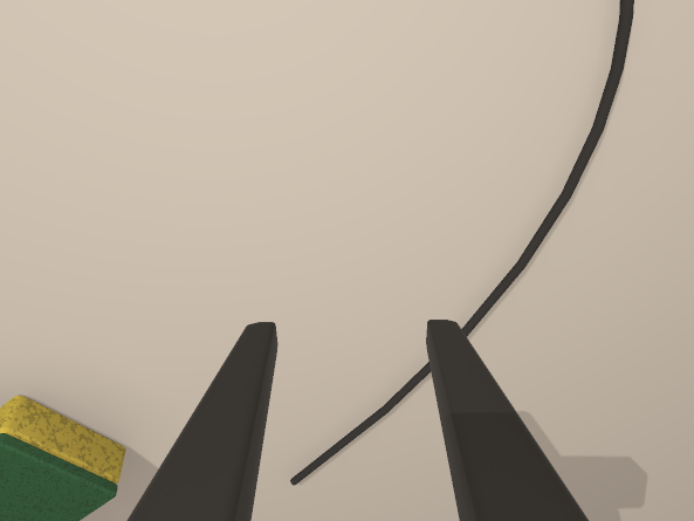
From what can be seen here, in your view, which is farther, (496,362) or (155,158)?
(496,362)

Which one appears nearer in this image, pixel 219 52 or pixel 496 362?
pixel 219 52

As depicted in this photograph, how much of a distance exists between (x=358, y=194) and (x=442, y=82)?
49 millimetres

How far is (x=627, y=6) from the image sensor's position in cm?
16.8

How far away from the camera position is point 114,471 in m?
0.24

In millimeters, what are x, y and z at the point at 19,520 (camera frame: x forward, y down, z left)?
(229, 115, 145)

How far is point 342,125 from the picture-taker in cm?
17.9

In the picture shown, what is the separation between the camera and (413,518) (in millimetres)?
333

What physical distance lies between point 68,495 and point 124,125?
0.538 ft

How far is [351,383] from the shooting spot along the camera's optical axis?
0.25 metres

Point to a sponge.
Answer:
(35, 474)

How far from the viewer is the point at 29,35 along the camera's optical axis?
5.87 inches

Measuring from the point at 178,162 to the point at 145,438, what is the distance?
146mm

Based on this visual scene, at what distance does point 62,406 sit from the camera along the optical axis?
0.23m

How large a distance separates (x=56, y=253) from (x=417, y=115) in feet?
0.45

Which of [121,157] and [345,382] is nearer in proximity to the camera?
[121,157]

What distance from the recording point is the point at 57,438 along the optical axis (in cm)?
22.3

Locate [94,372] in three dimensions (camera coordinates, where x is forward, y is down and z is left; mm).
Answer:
(223, 48, 109)
